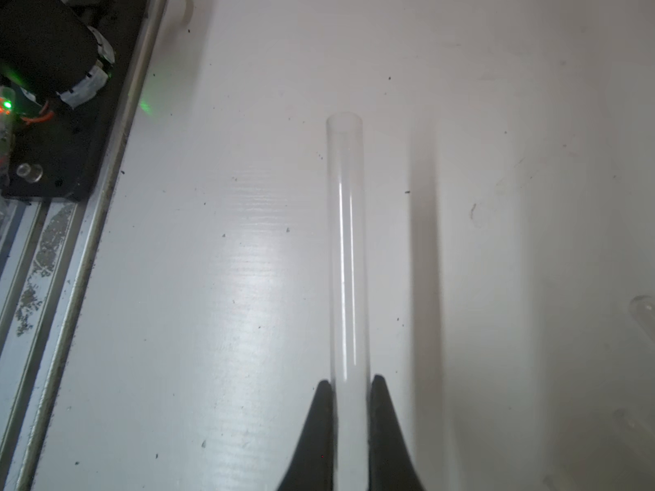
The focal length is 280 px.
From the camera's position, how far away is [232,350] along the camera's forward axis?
17.2cm

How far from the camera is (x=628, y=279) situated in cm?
14.9

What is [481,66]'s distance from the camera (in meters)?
0.192

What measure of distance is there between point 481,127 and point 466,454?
0.609 ft

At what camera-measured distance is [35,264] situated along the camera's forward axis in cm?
20.6

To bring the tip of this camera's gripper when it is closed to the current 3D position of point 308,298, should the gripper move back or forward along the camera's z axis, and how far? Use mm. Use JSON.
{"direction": "forward", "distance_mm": 77}

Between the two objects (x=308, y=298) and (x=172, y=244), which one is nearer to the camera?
(x=308, y=298)

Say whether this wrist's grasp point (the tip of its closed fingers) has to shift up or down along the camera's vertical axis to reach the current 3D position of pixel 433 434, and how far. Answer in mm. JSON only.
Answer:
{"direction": "down", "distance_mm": 46}

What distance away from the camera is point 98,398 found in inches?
6.99

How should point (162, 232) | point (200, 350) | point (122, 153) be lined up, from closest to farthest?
1. point (200, 350)
2. point (162, 232)
3. point (122, 153)

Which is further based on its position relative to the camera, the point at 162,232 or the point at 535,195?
the point at 162,232

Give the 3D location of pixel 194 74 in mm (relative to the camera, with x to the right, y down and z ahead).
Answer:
(-106, -128, 226)

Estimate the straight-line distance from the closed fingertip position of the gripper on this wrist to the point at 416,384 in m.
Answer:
0.077

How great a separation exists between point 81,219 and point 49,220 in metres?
0.025

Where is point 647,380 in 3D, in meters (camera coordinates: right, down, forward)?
(0.171, 0.068, 0.138)

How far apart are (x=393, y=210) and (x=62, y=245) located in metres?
0.234

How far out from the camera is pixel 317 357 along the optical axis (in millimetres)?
165

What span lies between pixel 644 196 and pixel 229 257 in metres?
0.264

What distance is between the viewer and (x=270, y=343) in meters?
0.170

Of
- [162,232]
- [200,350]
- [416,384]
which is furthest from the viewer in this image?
[162,232]

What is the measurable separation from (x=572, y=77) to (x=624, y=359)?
0.173 metres

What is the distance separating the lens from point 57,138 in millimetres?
219

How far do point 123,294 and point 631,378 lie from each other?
305 millimetres

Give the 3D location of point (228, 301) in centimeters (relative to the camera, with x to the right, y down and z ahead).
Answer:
(-6.2, 3.3, 17.9)

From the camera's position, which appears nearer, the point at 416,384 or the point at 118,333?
the point at 416,384

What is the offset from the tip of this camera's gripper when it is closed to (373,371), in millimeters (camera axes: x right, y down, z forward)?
(21, 18, 62)

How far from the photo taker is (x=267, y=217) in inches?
7.43
